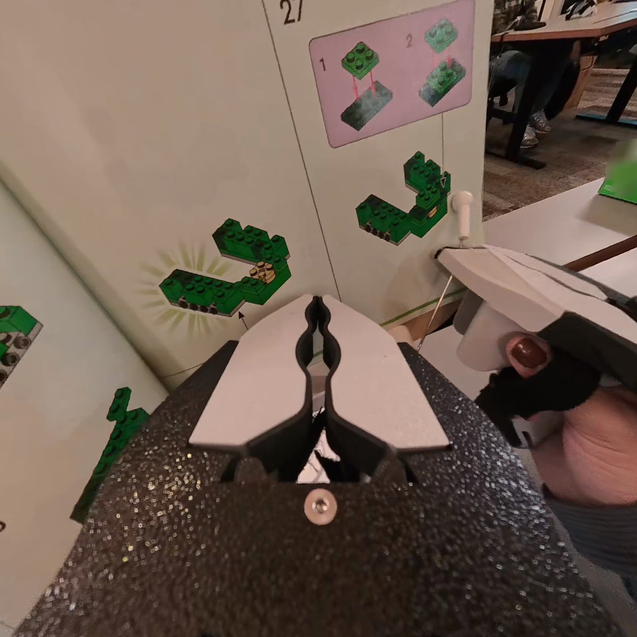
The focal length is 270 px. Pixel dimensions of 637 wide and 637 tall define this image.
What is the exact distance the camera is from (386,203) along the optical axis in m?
0.13

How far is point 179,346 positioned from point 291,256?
0.214ft

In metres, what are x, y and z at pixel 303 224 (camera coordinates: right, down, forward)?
(-0.007, -0.043, 0.123)

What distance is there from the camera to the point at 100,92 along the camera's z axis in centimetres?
8.3

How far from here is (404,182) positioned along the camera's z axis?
0.434ft

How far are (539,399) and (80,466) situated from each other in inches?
7.23

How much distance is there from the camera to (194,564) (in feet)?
0.14

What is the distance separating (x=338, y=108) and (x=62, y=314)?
0.13m

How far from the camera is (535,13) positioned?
1907 millimetres

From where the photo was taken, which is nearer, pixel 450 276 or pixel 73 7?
pixel 73 7

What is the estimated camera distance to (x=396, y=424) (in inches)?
2.69

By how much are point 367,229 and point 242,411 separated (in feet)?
0.34

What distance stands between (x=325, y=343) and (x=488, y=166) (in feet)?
9.24

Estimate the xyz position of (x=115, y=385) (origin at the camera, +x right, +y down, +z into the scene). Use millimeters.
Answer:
(-74, 24, 99)

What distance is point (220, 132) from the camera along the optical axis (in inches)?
3.90

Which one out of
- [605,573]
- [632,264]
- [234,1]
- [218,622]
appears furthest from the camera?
[632,264]

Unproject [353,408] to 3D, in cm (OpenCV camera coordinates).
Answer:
(0.9, 2.4, 7.2)

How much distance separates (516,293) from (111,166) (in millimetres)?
161

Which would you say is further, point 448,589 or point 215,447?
point 215,447

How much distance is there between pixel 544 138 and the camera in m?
2.39

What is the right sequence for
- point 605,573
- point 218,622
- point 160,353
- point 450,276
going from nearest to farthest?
1. point 218,622
2. point 160,353
3. point 450,276
4. point 605,573

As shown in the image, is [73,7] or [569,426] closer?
[73,7]

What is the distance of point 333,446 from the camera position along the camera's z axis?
0.08 metres
